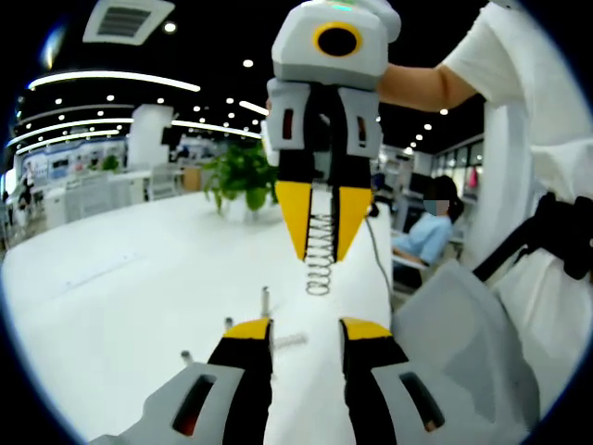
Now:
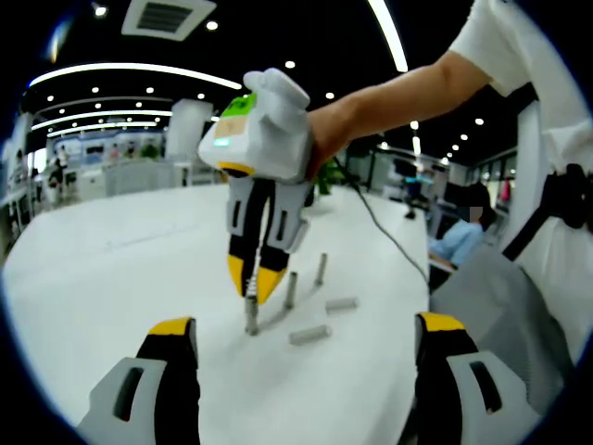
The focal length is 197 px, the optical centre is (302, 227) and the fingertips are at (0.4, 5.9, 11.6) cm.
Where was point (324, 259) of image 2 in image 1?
[266, 293]
